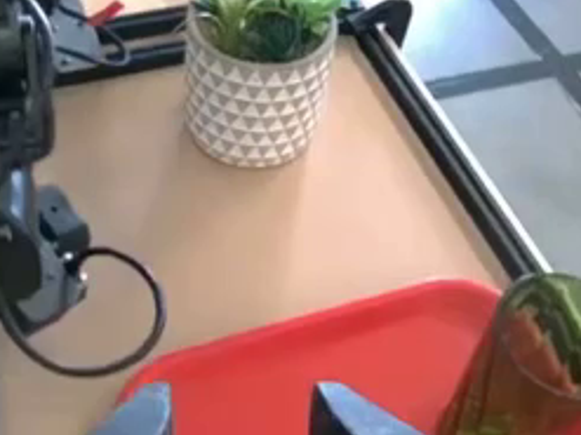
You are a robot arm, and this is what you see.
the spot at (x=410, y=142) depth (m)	0.809
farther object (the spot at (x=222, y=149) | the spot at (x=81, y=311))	spot at (x=222, y=149)
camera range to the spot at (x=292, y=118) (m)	0.721
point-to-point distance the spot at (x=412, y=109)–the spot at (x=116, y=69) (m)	0.311
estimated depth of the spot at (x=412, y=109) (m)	0.833
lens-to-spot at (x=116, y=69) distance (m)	0.810
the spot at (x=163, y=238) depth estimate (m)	0.686
